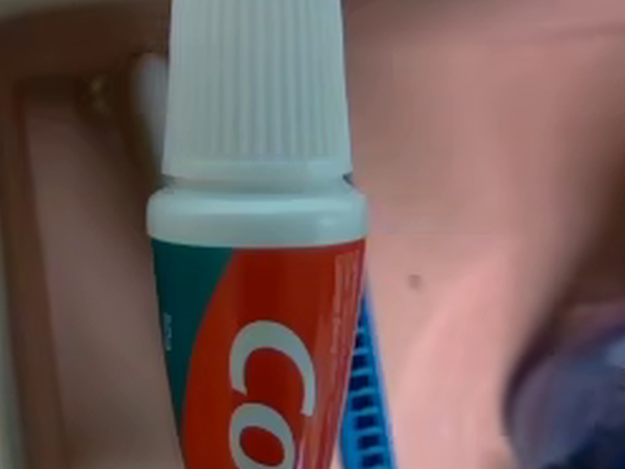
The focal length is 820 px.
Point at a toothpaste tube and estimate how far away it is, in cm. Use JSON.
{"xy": [258, 210], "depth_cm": 6.6}
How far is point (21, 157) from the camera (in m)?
0.159
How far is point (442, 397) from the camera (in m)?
0.187
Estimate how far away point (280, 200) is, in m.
0.067
